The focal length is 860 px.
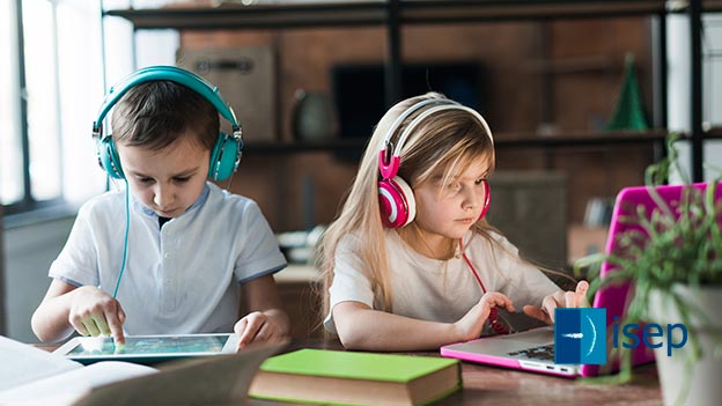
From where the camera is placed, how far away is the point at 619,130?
2891mm

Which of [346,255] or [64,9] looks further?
[64,9]

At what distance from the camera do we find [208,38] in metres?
5.34

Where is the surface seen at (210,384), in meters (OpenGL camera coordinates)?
(-0.13, -0.16, -0.77)

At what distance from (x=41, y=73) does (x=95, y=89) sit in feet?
2.40

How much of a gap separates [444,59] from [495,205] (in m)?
3.22

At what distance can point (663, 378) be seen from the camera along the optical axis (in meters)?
0.79

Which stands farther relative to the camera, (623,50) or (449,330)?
(623,50)

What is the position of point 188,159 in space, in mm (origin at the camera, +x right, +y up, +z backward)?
(-276, 70, -1376)

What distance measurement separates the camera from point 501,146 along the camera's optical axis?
267cm

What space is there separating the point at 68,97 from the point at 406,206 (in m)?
3.20

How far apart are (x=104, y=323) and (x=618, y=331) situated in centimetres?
69

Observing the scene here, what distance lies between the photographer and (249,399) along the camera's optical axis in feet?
2.96

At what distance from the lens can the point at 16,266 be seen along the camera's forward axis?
3.22 metres

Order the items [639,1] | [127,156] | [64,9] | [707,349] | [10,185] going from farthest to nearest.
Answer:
[64,9], [10,185], [639,1], [127,156], [707,349]

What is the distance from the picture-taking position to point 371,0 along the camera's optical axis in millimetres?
2498

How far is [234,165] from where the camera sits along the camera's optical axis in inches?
57.3

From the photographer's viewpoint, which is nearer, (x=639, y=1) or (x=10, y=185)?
(x=639, y=1)

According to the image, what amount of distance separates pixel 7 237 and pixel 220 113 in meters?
2.06

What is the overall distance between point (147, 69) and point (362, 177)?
386 mm

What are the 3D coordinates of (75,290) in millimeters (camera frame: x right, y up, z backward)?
(-419, -129, -1267)

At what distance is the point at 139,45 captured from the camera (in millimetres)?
4672

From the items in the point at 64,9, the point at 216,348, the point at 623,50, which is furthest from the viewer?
the point at 623,50
